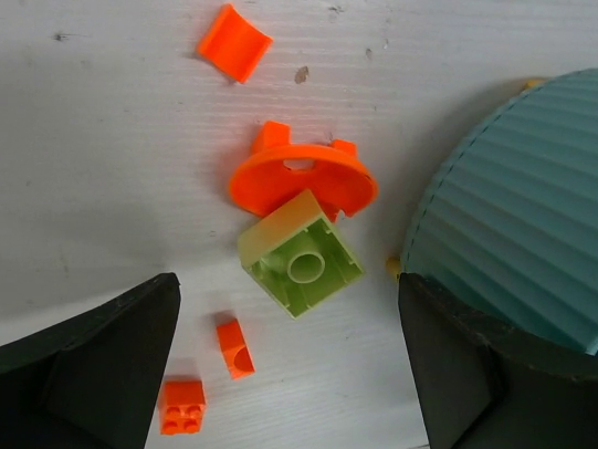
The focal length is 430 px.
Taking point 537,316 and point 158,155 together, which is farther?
point 158,155

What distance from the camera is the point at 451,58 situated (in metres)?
0.16

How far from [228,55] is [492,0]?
0.318 feet

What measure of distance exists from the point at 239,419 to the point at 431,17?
0.18 metres

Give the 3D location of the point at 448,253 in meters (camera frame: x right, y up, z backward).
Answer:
(0.049, -0.010, -0.140)

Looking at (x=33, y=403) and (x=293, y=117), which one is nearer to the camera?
(x=33, y=403)

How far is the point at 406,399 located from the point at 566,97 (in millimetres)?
165

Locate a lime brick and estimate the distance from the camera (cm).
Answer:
[302,254], 14.4 cm

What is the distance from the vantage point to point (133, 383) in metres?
0.11

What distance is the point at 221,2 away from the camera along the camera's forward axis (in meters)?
0.13

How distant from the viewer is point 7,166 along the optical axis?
127 mm

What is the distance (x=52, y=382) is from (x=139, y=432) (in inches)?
1.87

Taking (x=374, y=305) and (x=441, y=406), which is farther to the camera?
(x=374, y=305)

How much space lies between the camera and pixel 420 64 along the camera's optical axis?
154mm

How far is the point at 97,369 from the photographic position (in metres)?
0.09

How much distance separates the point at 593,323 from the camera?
9.8 centimetres

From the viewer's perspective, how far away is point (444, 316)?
100 millimetres

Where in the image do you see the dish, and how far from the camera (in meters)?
(543, 197), 0.120 meters

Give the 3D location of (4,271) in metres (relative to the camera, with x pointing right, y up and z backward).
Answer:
(-0.095, -0.015, -0.139)
